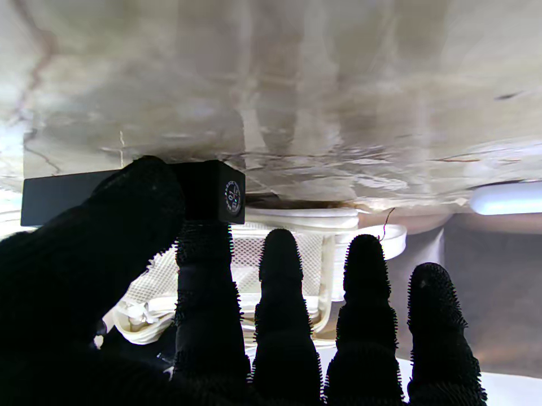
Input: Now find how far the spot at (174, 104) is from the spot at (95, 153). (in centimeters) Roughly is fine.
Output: 5 cm
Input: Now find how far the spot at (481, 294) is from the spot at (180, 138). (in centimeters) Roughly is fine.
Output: 48 cm
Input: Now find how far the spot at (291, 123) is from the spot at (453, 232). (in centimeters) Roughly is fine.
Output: 48 cm
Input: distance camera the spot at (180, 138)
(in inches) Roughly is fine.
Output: 3 in
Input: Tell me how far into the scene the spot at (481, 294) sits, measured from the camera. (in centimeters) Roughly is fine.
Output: 41 cm
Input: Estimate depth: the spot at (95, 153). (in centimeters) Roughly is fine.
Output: 9 cm
